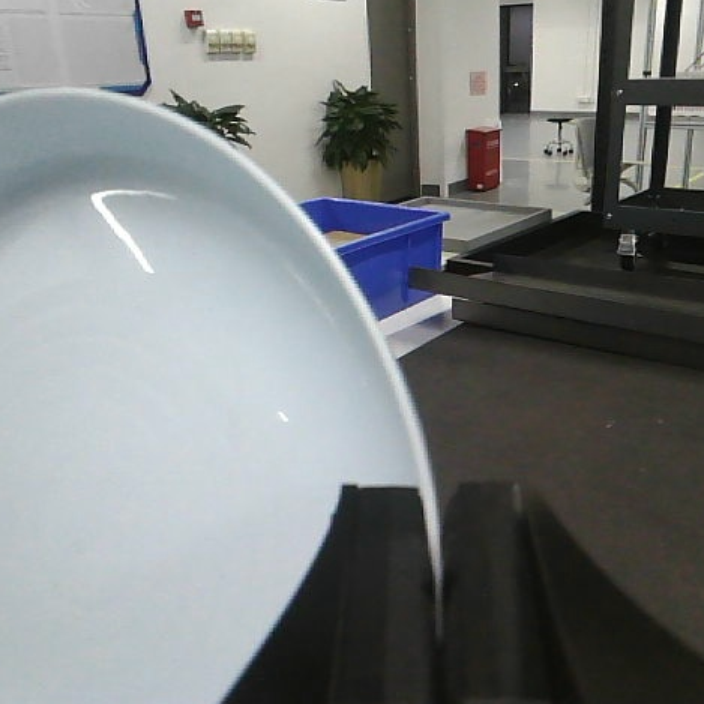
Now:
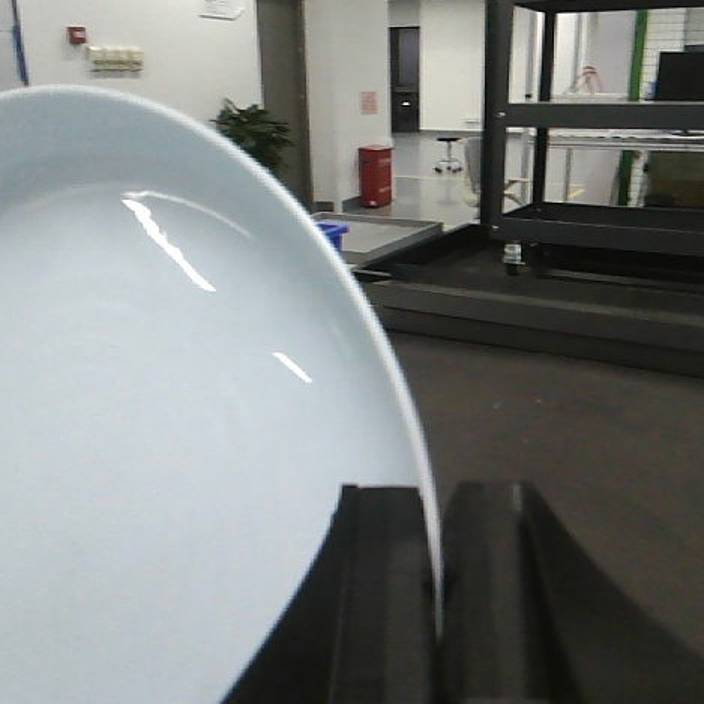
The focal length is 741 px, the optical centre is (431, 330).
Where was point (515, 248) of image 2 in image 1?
[631, 238]
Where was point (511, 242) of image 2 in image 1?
[626, 232]
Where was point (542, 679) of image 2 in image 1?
on the gripper
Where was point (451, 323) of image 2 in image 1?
[558, 325]
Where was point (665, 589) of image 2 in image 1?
out of view
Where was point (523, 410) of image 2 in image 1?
[638, 430]
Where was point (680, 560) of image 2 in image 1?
out of view
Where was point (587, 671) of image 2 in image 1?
on the gripper
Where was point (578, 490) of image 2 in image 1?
out of view
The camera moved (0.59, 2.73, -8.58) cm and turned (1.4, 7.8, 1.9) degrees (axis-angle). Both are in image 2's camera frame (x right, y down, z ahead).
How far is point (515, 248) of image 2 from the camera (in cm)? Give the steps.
Same point in image 1: (631, 238)
Lens distortion: small
With the camera's turn undone = (631, 238) rotated by (-1.4, -7.8, -1.9) degrees = (523, 254)
Shift in x = 523 − 515 = 8 px, too small to triangulate
Depth ≈ 173.2 cm
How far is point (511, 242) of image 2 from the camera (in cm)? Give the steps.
Same point in image 1: (626, 232)
Lens distortion: small
With the camera's turn undone = (626, 232) rotated by (-1.4, -7.8, -1.9) degrees = (518, 248)
Shift in x = 518 − 511 = 7 px, too small to triangulate
Depth ≈ 176.3 cm
